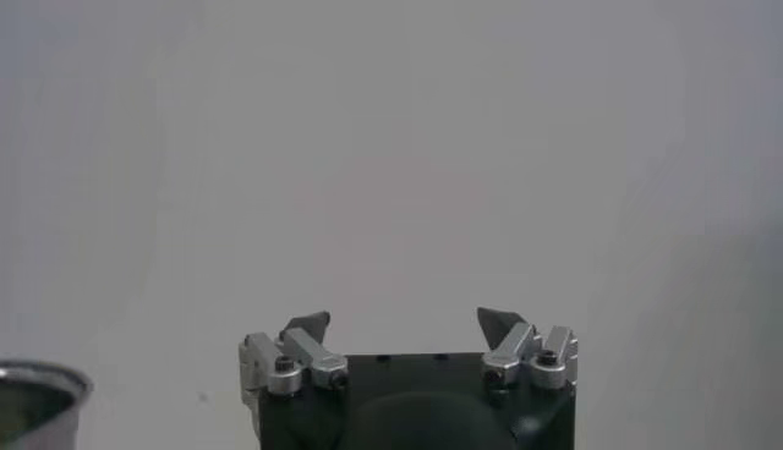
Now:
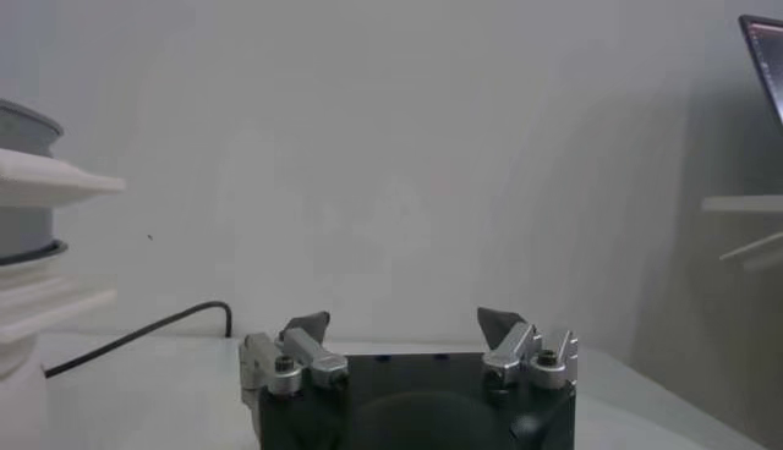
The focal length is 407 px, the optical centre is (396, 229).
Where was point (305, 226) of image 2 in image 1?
hidden
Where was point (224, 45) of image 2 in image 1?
[279, 195]
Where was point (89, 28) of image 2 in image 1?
[158, 191]
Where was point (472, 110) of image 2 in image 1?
[542, 241]
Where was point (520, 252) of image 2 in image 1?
[614, 403]
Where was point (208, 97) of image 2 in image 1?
[263, 247]
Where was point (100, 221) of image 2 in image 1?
[156, 380]
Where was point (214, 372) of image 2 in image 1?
out of view
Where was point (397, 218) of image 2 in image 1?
hidden
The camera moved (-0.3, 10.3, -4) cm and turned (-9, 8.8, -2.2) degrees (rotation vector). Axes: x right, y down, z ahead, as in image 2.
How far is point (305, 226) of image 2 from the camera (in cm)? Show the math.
Match in image 1: hidden, so can't triangulate
Estimated depth ~ 53.2 cm
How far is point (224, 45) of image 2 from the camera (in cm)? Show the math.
Match in image 1: (279, 195)
Lens distortion: small
Without the rotation = (279, 195) rotated by (9, -8.8, 2.2) degrees = (206, 119)
Disparity in y = 119 - 45 = 74 px
Pixels from centre = 119 - 229 = -110 px
Depth = (focal length * move down - pixels from centre * move ahead) / disparity = (407 * 10.3 - (-110) * (-4)) / 74 = (4192.1 - 440) / 74 = 3752.1 / 74 = 50.7 cm
